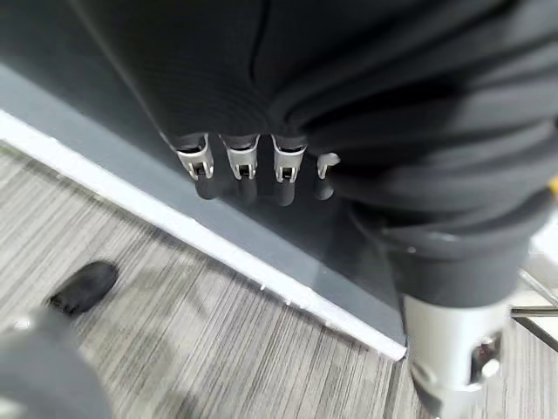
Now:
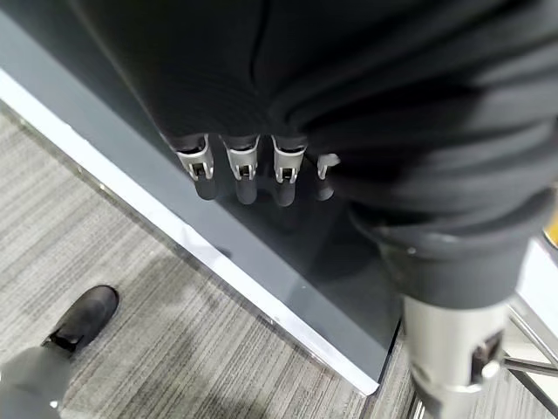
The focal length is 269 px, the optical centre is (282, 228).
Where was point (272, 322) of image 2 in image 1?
[297, 308]
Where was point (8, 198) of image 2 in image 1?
[24, 232]
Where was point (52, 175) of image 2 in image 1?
[61, 201]
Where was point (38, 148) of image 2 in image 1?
[42, 177]
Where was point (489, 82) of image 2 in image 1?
on the gripper
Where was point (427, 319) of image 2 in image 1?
on the gripper
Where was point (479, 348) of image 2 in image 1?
on the gripper
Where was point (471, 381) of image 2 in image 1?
on the gripper
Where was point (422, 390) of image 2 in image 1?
on the gripper
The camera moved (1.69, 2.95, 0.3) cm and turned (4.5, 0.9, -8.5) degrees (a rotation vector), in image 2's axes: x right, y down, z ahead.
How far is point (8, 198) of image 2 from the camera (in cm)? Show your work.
Match in image 1: (24, 232)
Lens distortion: small
Without the rotation = (24, 232) rotated by (-4.5, -0.9, 8.5) degrees = (17, 214)
Parallax in y = 214 - 198 = 16 px
Pixels from centre = 214 - 228 = -14 px
Depth = (focal length * move down - pixels from centre * move ahead) / parallax = (269 * 2.95 - (-14) * 0.3) / 16 = (793.55 - (-4.2)) / 16 = 797.75 / 16 = 49.9 cm
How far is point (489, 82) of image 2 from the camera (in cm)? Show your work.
Match in image 1: it moves with the camera, so can't triangulate
Estimated depth ~ 4.0 cm
